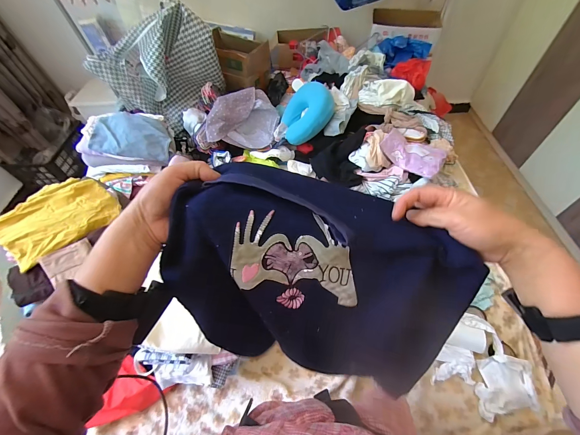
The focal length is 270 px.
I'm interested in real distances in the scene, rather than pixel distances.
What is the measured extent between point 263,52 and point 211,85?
0.394m

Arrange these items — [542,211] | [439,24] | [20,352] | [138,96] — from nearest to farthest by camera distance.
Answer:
[20,352] → [138,96] → [439,24] → [542,211]

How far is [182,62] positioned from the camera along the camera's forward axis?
1176mm

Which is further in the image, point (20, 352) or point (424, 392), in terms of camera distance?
point (424, 392)

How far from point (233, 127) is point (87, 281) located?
3.401 feet

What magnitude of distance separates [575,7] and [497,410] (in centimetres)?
186.0

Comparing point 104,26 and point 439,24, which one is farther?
point 104,26

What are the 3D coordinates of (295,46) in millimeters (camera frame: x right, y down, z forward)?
(30, -954, 1492)

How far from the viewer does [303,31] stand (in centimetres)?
152.7

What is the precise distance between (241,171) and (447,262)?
263 millimetres

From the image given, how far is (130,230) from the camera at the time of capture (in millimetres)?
288

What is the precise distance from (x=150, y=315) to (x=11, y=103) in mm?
2064

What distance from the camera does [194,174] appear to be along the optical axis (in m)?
0.314

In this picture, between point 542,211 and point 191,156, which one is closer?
point 191,156

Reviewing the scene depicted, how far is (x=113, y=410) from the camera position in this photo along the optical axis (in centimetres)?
65.5

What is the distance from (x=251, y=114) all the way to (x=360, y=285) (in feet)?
3.824

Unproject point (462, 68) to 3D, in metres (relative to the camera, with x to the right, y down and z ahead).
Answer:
(1.307, -1.131, 2.031)

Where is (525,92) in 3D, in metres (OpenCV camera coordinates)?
(1.430, -0.758, 1.621)

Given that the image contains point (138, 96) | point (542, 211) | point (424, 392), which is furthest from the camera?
point (542, 211)

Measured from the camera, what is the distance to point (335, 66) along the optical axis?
1.462m

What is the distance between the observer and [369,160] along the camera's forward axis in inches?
41.02

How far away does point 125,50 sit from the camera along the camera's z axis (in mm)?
1171

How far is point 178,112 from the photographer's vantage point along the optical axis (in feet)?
4.307
